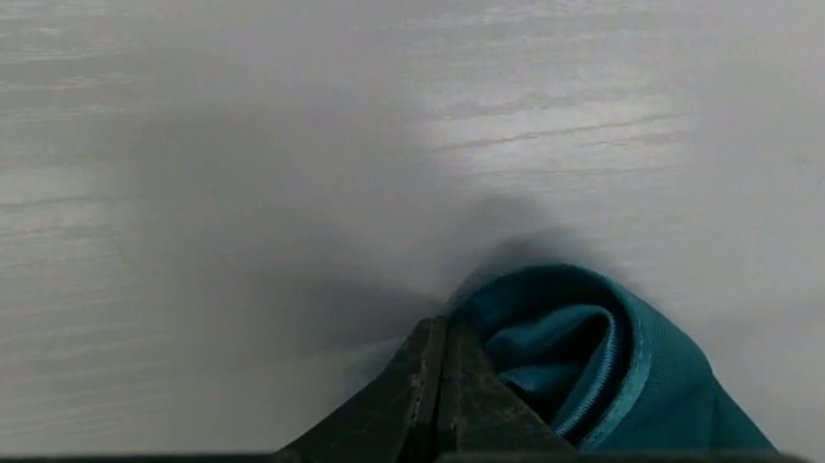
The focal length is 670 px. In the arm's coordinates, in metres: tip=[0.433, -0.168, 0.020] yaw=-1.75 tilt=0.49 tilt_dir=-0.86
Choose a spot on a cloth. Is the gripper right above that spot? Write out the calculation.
Cloth: at (619, 381)
Spot straight below the gripper: (442, 320)
Offset right in the picture: about 0.036 m
Offset up in the picture: about -0.014 m
Picture right, in the arm's axes = (cos(yaw), sin(yaw)) = (cos(-1.75), sin(-1.75)) = (-0.178, -0.984)
Picture up, in the arm's axes = (-sin(yaw), cos(yaw)) = (0.984, -0.178)
Move = offset right * picture right + offset up * picture up = 0.036 * (-0.178, -0.984) + (-0.014) * (0.984, -0.178) = (-0.020, -0.033) m
Goal = tip + move = (0.433, -0.168) + (-0.020, -0.033) = (0.413, -0.201) m
Length of the move = sqrt((-0.020)^2 + (-0.033)^2) = 0.039 m
Lined up (within 0.02 m)? 0.039 >= 0.02, so no
